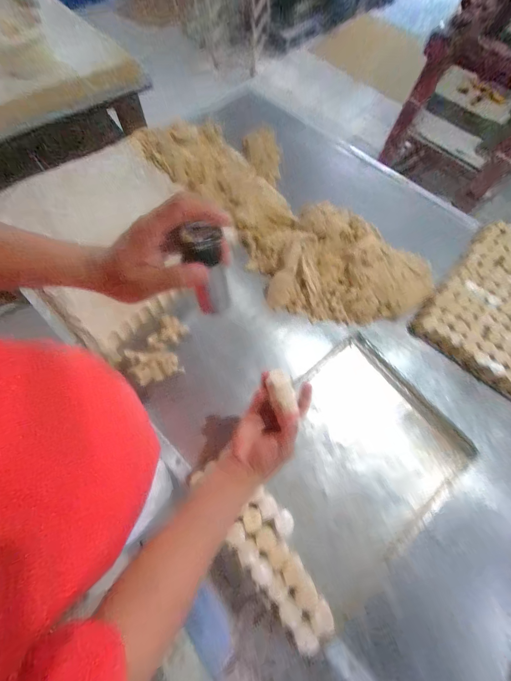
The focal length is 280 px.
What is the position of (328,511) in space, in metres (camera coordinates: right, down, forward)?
(0.137, 0.323, 0.519)

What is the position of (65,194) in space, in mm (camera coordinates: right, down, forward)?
(-533, -412, 776)

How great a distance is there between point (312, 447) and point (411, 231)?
78.8cm

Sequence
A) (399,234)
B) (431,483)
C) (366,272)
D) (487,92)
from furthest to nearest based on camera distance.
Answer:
(487,92) → (399,234) → (366,272) → (431,483)

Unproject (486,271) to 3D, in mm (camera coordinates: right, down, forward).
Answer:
(581, -174, 696)

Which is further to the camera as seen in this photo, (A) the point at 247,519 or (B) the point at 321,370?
(B) the point at 321,370

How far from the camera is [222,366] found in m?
0.628

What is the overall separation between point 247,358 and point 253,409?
209 mm

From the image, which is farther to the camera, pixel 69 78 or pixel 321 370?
pixel 69 78

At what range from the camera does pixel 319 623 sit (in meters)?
0.405

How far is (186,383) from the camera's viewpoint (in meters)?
0.604

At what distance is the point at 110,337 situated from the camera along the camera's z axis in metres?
0.596

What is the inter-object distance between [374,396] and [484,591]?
37.2cm

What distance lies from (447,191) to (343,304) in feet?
4.992

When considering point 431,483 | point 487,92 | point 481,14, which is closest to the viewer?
point 431,483

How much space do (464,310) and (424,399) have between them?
0.234 metres

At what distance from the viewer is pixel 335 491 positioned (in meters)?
0.529

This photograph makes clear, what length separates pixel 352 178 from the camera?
0.966 m

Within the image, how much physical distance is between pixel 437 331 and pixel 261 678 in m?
1.373

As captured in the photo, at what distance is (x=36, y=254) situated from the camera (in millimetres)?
276

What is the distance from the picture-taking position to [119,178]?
0.807m

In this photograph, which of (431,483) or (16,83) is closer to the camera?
(431,483)

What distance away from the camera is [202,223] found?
0.255 meters
